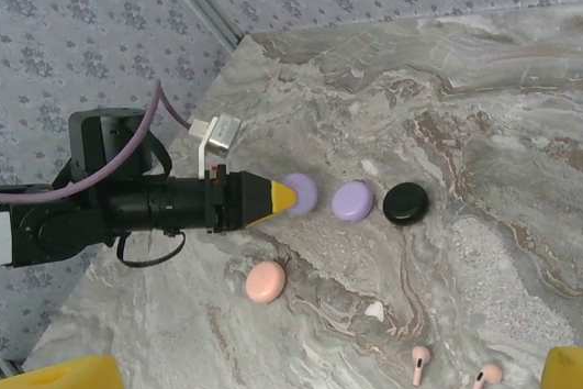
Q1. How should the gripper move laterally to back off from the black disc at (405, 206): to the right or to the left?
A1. left

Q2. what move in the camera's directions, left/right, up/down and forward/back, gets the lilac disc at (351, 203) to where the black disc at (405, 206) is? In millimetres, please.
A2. right by 53 / down by 3 / back by 37

